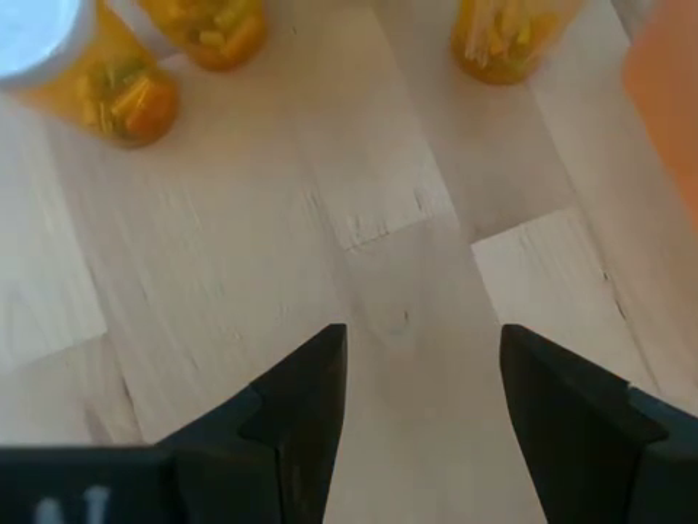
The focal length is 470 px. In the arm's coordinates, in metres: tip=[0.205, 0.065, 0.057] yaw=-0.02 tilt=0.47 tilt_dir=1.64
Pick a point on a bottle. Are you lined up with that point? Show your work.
Bottle: at (55, 51)
Where the gripper would land: (422, 332)
Error right in the image ≈ -0.095 m
Error up in the image ≈ 0.072 m
Image right, in the arm's axes = (cos(yaw), sin(yaw)) = (cos(-0.02), sin(-0.02)) = (1.000, -0.020)
Image up, in the arm's axes = (-sin(yaw), cos(yaw)) = (0.020, 1.000)
Move = error right * image right + error up * image up = -0.095 * (1.000, -0.020) + 0.072 * (0.020, 1.000) = (-0.094, 0.074) m
Target = tip + move = (0.205, 0.065) + (-0.094, 0.074) = (0.111, 0.139) m
Distance to move = sqrt((-0.094)^2 + 0.074^2) = 0.120 m
Lined up (within 0.02 m)? 0.120 >= 0.02, so no
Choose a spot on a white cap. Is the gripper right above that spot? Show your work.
White cap: at (6, 42)
Where the gripper would land: (422, 332)
Error right in the image ≈ -0.106 m
Error up in the image ≈ 0.073 m
Image right, in the arm's axes = (cos(yaw), sin(yaw)) = (cos(-0.02), sin(-0.02)) = (1.000, -0.020)
Image up, in the arm's axes = (-sin(yaw), cos(yaw)) = (0.020, 1.000)
Move = error right * image right + error up * image up = -0.106 * (1.000, -0.020) + 0.073 * (0.020, 1.000) = (-0.105, 0.075) m
Target = tip + move = (0.205, 0.065) + (-0.105, 0.075) = (0.100, 0.140) m
Distance to move = sqrt((-0.105)^2 + 0.075^2) = 0.129 m
Lined up (within 0.02 m)? 0.129 >= 0.02, so no
